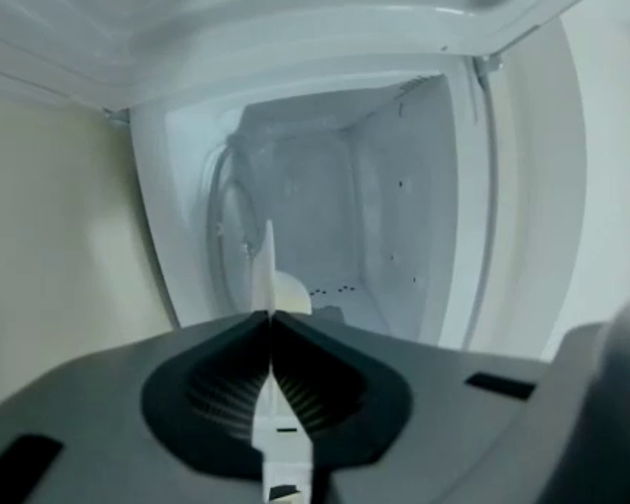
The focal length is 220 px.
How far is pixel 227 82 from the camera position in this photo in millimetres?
83

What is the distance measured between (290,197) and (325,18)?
0.303 m

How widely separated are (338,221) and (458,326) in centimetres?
25.1

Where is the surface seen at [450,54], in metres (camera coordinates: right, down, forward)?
(0.083, -0.104, 0.087)

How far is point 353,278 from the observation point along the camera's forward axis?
42.6cm

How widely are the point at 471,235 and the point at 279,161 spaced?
28.3 cm

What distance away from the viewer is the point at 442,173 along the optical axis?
13.8 cm

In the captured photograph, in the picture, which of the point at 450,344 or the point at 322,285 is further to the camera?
the point at 322,285

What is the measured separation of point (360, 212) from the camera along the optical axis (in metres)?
0.357

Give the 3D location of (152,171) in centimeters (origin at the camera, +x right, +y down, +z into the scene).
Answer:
(-9.8, -4.6, 10.5)

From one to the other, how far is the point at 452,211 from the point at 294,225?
27.0cm

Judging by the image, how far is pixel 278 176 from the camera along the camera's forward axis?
1.106 feet

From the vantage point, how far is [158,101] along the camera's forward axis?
8.3 cm

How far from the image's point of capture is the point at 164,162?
103 mm

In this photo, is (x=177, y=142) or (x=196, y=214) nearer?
(x=177, y=142)

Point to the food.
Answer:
(293,303)

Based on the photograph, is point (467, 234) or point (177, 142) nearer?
point (177, 142)

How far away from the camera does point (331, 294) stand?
1.335 feet
